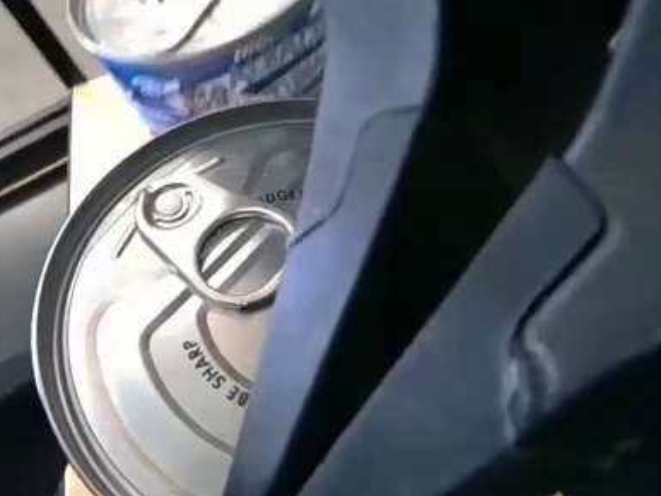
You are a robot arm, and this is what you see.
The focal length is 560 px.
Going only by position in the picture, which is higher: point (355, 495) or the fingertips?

The fingertips

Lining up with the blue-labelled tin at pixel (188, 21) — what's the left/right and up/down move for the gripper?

3.0 cm left, 6.5 cm up

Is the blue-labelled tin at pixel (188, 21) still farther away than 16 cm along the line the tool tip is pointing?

No

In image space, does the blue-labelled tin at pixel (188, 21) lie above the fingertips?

Yes

